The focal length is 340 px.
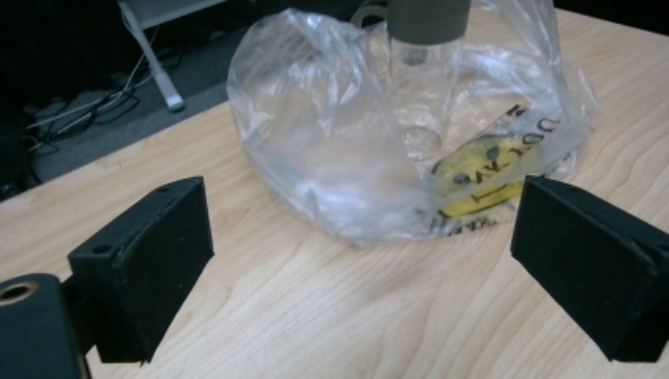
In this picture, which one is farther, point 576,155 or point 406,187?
point 576,155

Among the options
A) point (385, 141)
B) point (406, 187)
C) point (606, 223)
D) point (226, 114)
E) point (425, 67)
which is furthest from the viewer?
point (226, 114)

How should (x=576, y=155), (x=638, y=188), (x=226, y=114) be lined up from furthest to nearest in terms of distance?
(x=226, y=114)
(x=576, y=155)
(x=638, y=188)

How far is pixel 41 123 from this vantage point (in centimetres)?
164.6

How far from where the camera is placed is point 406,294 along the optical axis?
245mm

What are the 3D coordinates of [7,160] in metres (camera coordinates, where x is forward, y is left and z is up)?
(1.400, 1.348, 0.122)

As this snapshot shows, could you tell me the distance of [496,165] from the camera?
0.980ft

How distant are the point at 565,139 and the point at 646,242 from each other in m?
0.287

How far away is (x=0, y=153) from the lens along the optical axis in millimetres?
1432

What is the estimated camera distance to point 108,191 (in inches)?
13.80

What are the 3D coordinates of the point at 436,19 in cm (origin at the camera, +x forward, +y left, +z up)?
(23.1, -6.9, 11.5)

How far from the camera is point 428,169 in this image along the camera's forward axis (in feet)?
1.019

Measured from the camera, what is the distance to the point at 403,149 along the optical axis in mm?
217

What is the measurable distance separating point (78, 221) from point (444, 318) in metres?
0.340

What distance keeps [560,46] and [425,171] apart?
11.81 inches

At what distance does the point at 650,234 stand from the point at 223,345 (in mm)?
239

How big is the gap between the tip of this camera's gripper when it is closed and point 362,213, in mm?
149

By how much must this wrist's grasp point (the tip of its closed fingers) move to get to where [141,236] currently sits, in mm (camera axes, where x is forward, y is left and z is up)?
(-44, 48, -7)

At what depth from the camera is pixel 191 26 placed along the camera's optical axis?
1.956m

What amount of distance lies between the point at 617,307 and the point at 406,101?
23.7cm

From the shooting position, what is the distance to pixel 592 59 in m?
0.412

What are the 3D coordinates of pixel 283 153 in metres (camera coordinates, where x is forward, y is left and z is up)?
(0.246, 0.037, 0.026)

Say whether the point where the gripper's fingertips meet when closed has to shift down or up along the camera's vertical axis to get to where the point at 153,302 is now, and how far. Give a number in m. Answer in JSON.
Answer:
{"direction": "down", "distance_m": 0.022}

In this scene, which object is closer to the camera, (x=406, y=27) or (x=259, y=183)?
(x=406, y=27)

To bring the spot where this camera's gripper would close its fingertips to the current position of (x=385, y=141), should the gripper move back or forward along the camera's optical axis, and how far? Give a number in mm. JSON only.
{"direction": "forward", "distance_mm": 100}

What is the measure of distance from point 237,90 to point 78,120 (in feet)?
5.911

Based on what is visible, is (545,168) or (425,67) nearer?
(425,67)
